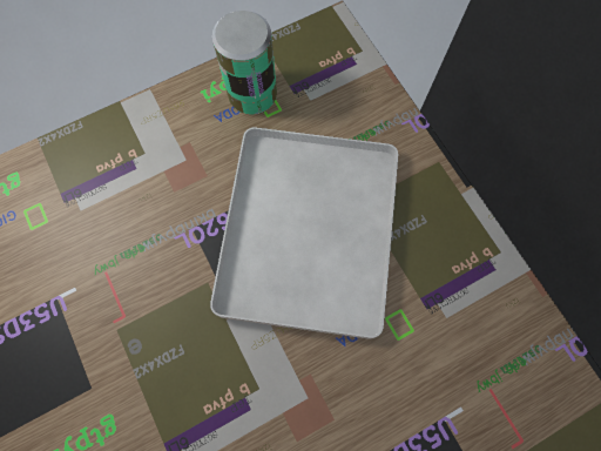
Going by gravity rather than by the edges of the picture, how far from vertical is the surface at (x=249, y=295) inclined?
90°
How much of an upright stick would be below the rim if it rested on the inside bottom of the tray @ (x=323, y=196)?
20 millimetres
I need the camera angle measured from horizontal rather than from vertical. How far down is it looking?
73°
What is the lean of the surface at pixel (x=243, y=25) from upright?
90°
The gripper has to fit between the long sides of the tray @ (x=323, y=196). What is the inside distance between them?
192 millimetres
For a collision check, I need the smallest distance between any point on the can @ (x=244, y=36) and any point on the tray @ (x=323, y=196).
29 millimetres
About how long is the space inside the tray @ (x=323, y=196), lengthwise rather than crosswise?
235 millimetres
